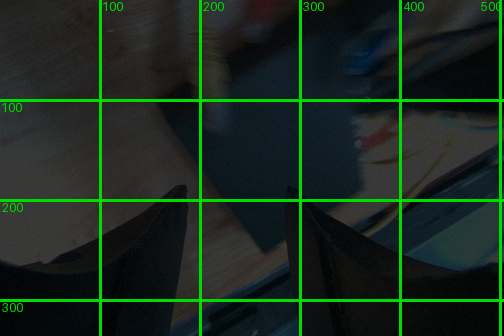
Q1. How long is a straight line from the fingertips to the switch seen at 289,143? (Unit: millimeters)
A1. 73

